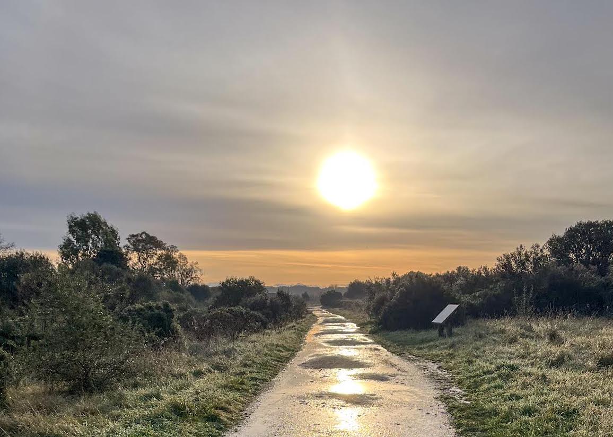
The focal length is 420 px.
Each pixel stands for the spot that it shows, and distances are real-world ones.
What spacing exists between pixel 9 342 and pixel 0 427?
3.31 metres

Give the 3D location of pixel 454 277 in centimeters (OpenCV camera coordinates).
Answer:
(1531, 605, 4381)

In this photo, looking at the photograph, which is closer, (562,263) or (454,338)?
(454,338)

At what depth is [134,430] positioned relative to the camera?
745 centimetres

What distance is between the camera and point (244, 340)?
20.8m

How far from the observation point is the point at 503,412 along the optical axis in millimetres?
8430

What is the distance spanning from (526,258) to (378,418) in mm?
32957

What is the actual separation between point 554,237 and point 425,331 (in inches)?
1273

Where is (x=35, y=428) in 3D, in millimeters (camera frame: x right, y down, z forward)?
(-4950, 3827, 7738)

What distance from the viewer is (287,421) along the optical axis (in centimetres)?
855

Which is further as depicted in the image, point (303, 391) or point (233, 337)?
point (233, 337)

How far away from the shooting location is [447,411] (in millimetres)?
9156

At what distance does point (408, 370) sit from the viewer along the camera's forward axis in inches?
564

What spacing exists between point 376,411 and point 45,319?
854 centimetres

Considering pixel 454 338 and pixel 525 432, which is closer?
pixel 525 432

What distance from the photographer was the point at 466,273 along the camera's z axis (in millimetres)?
42438

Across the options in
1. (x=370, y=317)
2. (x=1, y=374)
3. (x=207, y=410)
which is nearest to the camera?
(x=207, y=410)

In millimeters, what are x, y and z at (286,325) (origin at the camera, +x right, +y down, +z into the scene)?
(-1621, 8710, 34562)

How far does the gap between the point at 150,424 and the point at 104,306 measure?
18.2ft

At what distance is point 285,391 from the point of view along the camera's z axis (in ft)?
37.7

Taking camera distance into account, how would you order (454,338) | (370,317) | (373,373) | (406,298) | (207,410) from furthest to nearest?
(370,317), (406,298), (454,338), (373,373), (207,410)

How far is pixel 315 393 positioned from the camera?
11023 mm

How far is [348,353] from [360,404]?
9258mm
